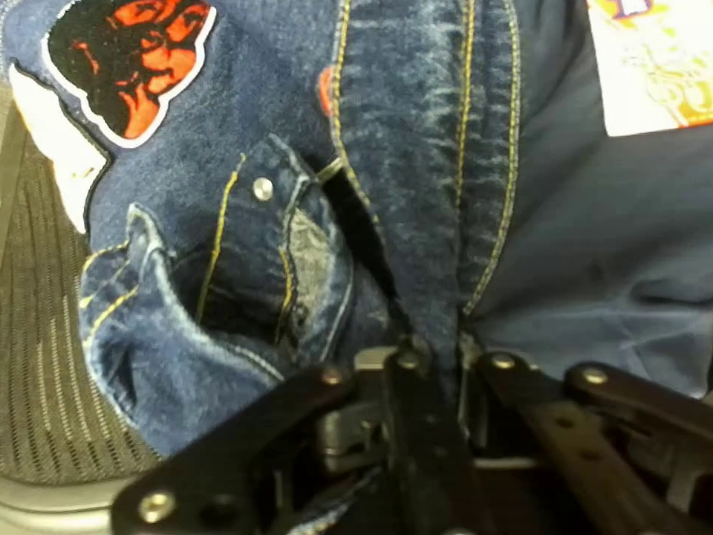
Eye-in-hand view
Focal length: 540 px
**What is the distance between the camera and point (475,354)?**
13.7 cm

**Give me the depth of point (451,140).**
17.4 cm

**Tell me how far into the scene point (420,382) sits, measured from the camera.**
12.0 cm

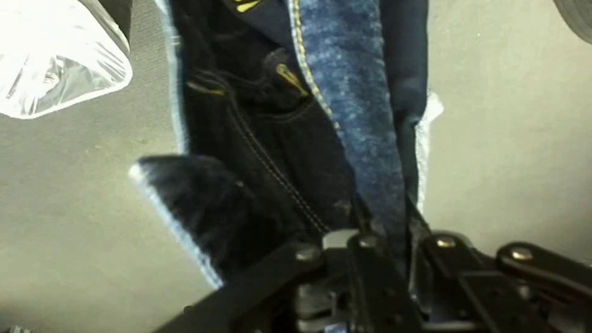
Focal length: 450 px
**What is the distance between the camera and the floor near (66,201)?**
240.2 cm

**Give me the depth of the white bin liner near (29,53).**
113.6 cm

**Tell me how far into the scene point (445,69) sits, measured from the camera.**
186.2 cm

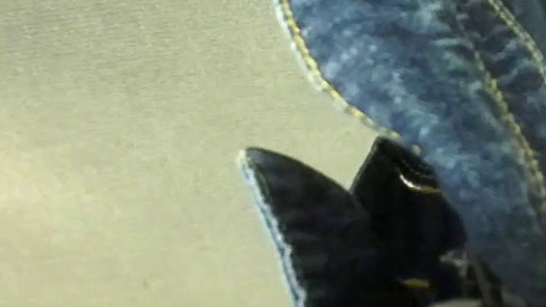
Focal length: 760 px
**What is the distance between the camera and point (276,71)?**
184.8 cm

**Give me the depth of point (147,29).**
176.2 cm

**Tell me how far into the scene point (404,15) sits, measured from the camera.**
15.5 cm

